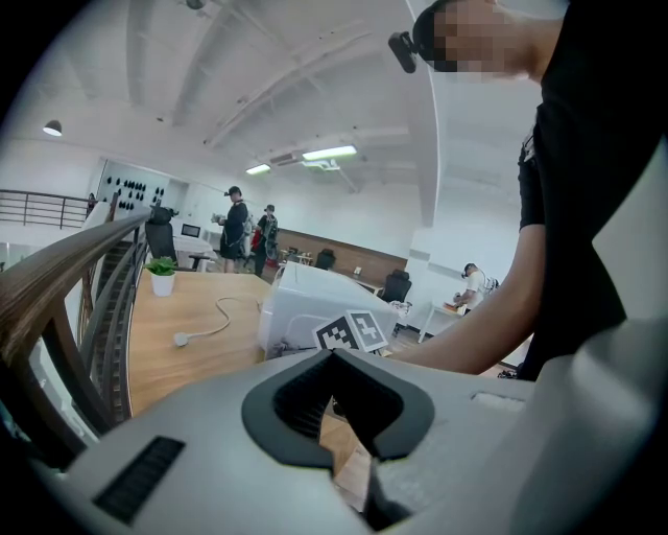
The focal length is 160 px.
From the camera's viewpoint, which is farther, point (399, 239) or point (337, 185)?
point (337, 185)

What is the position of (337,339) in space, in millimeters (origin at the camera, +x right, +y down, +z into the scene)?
(7, 97, 208)

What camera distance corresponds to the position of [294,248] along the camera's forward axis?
475.8 centimetres

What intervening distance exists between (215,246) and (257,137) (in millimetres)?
3725

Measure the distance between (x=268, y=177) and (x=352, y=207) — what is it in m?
3.962

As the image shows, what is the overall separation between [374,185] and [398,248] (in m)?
1.762

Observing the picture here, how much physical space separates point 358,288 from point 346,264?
3624 millimetres

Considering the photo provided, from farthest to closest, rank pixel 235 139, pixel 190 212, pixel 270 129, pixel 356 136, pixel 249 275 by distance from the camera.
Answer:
pixel 190 212 > pixel 235 139 > pixel 270 129 > pixel 356 136 > pixel 249 275

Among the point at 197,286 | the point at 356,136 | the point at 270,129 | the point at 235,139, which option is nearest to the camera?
the point at 197,286

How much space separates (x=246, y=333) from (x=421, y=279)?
3.286 metres

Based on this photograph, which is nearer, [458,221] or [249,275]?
[249,275]

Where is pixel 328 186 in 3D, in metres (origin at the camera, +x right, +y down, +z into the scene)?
(-0.136, -2.477, 4.419)

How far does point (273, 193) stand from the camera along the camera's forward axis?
18.442ft

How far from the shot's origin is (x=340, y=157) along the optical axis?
10.606ft

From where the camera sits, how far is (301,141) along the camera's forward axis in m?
3.142

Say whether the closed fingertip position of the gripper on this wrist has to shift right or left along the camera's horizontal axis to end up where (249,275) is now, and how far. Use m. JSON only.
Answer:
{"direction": "left", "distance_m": 0.679}

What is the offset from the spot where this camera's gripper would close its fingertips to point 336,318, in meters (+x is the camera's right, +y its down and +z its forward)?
(-0.003, 0.017, 0.111)

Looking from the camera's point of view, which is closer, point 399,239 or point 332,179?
point 399,239

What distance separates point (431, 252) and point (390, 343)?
6.231 feet

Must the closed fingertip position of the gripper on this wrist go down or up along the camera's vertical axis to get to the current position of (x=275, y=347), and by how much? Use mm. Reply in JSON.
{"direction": "down", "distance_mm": 116}

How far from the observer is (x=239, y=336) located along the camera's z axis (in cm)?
47.1

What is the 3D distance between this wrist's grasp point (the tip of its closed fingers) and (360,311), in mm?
137

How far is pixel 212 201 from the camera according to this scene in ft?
14.974

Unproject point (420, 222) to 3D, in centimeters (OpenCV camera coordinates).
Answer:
(194.4, -104.8, 318.4)

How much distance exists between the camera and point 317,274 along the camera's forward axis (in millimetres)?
587

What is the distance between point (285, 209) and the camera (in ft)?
17.279

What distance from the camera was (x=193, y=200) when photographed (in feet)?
13.464
